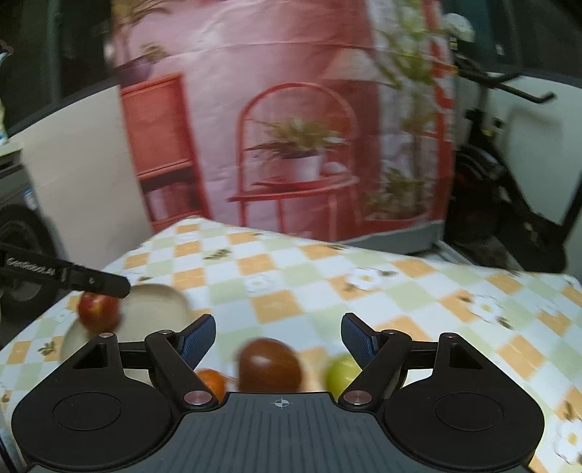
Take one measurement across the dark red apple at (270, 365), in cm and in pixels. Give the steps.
True size: about 5.3 cm
Opposite edges: (236, 365), (301, 365)
Apparent size = 301 - 236 = 65 px
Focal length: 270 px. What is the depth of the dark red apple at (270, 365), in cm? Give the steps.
Distance = focal length * true size / apparent size = 270 * 5.3 / 65 = 22.0 cm
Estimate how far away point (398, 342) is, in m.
0.088
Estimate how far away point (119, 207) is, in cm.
105.2
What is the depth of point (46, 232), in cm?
89.6
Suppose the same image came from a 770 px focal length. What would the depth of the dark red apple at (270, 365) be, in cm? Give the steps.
Distance = focal length * true size / apparent size = 770 * 5.3 / 65 = 62.8 cm
